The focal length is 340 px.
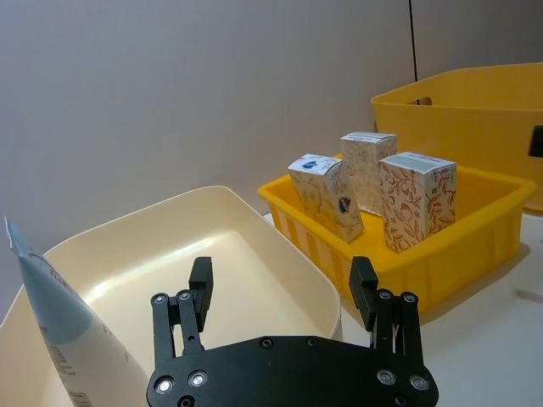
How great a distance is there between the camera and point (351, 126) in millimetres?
549

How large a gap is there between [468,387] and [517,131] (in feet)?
0.836

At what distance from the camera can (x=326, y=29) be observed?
0.481 m

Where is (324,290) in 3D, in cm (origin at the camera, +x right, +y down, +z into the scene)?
(3.9, 6.2, 24.2)

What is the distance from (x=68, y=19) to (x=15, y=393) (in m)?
0.369

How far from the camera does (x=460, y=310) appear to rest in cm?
27.5

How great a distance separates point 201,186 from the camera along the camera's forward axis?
0.480m

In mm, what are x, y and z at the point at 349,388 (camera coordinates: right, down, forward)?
(26, 62, 111)

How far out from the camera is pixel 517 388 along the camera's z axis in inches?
8.39

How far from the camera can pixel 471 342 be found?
0.248 m

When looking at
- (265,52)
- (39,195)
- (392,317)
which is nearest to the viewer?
(392,317)

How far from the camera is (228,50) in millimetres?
437

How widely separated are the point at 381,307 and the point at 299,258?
0.120m

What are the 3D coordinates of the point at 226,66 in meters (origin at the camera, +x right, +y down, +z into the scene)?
(-0.058, -0.184, 0.442)

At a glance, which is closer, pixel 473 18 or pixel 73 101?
pixel 73 101

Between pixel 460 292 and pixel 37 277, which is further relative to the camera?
pixel 460 292

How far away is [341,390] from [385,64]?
542 millimetres

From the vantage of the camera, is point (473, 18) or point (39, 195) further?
point (473, 18)

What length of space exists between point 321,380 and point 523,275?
26.7cm

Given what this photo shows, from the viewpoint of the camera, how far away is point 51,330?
0.183 m

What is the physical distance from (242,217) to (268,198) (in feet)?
0.146

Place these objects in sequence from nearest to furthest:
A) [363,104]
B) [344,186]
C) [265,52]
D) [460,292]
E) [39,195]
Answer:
[460,292]
[344,186]
[39,195]
[265,52]
[363,104]

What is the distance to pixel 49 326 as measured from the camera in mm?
182
